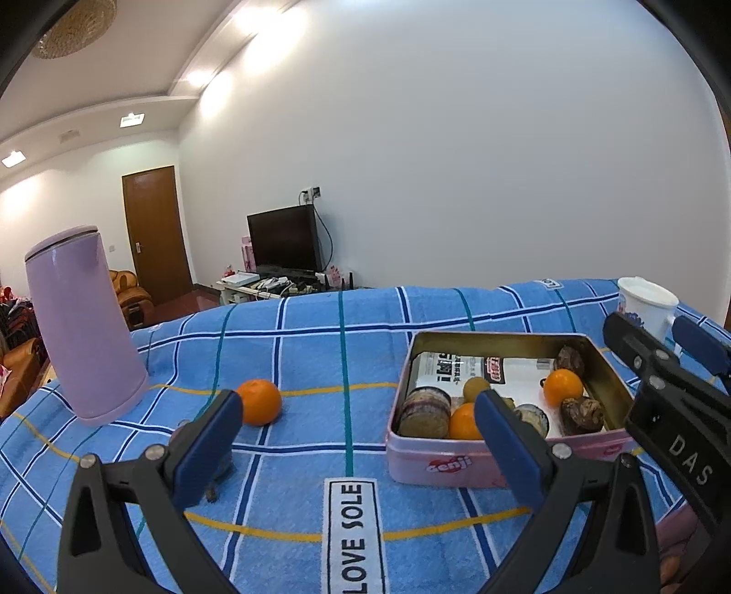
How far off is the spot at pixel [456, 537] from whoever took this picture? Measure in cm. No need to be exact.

12 centimeters or so.

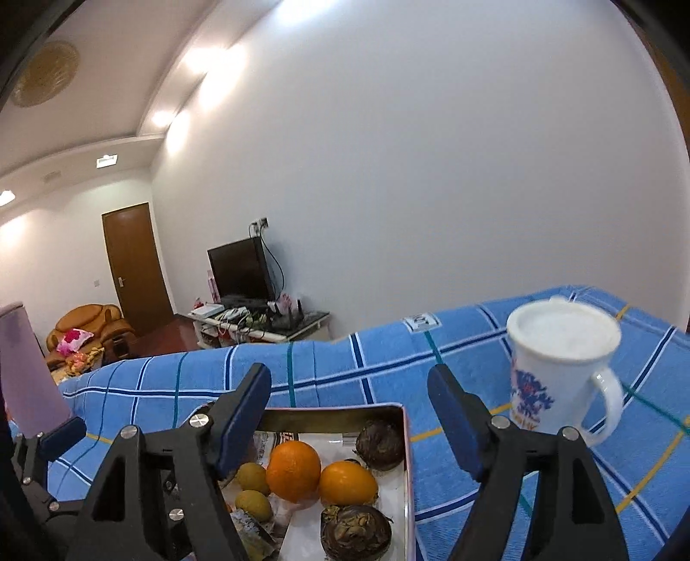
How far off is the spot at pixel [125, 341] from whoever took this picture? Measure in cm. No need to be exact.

230 centimeters or so.

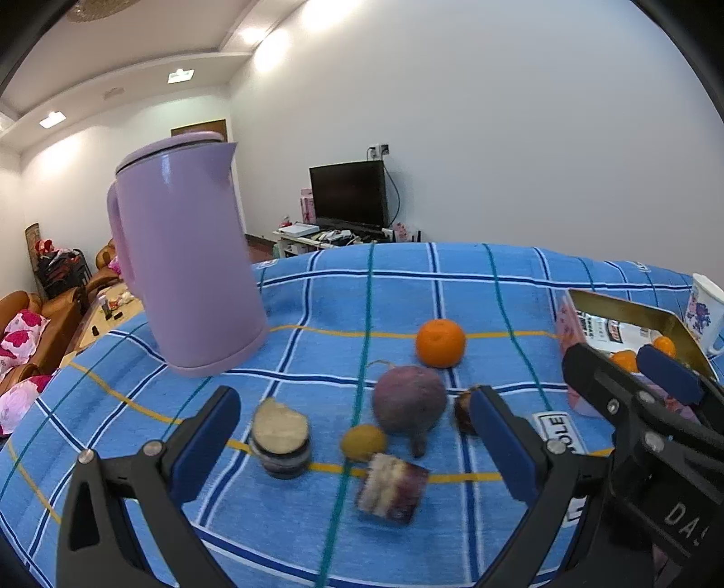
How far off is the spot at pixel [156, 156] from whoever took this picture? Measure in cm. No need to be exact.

16 centimeters or so.

